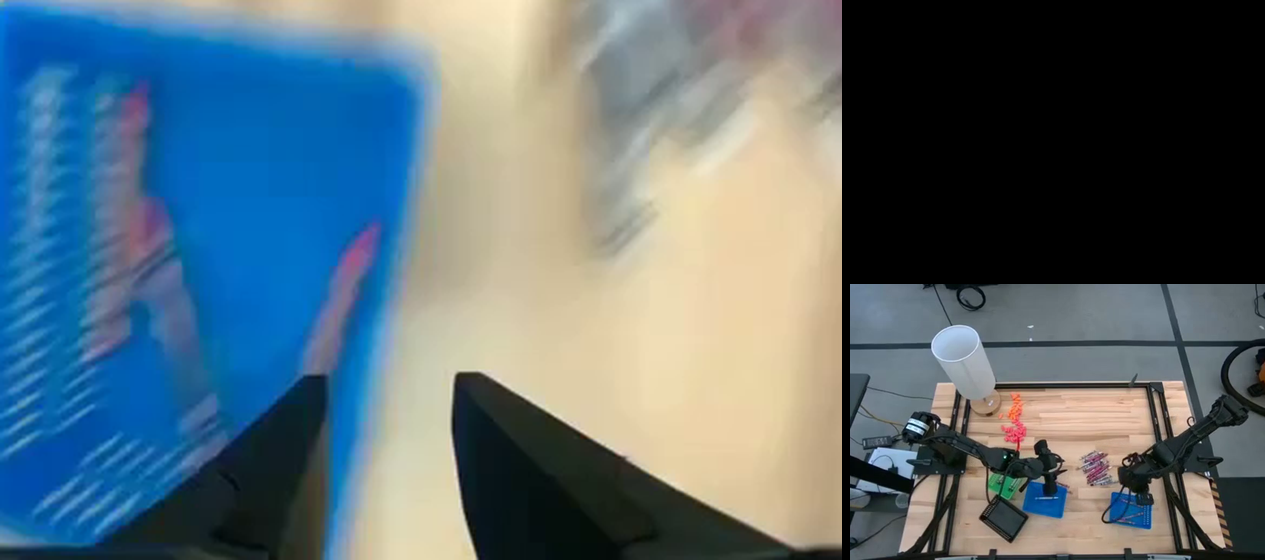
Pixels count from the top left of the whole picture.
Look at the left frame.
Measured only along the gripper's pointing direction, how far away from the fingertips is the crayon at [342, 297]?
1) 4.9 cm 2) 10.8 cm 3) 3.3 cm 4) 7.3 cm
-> 2
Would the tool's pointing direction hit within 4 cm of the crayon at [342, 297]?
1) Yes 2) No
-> 1
